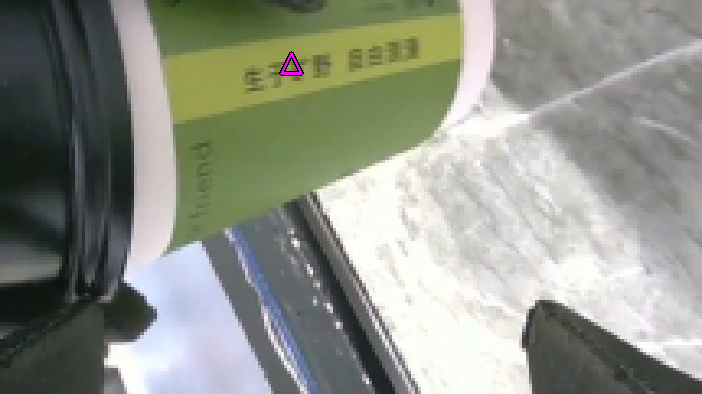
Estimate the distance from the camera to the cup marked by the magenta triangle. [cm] 14.1
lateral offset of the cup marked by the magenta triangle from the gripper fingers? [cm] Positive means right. -0.5
